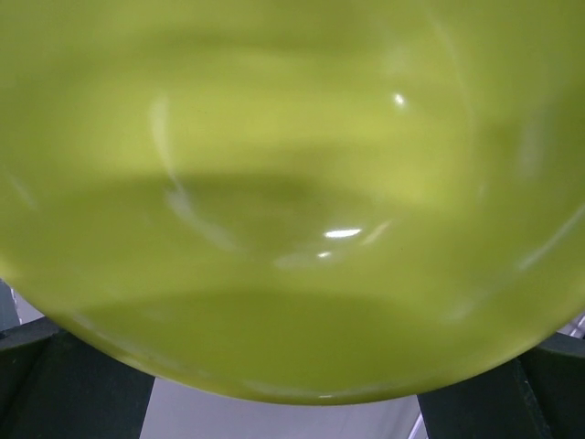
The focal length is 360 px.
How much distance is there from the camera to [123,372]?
10.3cm

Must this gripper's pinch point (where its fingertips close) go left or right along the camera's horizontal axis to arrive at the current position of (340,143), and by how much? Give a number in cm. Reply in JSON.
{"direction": "right", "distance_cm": 1.8}

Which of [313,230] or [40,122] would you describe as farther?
[313,230]

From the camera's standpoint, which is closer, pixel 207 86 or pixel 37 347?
pixel 37 347

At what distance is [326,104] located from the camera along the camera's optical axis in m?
0.104

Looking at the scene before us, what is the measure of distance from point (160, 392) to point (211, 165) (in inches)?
6.36

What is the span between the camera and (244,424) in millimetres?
230

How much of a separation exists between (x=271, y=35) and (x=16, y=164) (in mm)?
69

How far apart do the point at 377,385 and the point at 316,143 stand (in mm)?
67

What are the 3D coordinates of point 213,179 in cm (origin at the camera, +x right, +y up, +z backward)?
(-2.3, 1.2, -10.2)

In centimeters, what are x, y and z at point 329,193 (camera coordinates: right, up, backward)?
(1.1, 0.9, -10.5)

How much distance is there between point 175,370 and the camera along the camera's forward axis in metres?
0.065

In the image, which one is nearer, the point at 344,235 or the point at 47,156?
the point at 47,156

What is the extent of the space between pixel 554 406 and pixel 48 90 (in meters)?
0.114

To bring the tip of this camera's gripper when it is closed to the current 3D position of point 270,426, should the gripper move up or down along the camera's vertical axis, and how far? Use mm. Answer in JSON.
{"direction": "down", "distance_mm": 115}

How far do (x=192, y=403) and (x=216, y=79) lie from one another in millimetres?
190

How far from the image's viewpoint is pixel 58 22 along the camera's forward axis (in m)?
0.075

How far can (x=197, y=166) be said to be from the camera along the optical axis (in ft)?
0.330

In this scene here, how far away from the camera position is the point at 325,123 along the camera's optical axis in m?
0.105

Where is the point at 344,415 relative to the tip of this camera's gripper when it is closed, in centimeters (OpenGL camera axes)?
(3.9, -11.2, -9.5)

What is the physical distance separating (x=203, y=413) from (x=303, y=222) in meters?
0.174

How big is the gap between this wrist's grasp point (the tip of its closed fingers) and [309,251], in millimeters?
50

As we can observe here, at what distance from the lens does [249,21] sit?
0.096m

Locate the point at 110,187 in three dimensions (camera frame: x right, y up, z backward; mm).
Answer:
(-44, 8, -85)

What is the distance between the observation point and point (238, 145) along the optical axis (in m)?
0.103
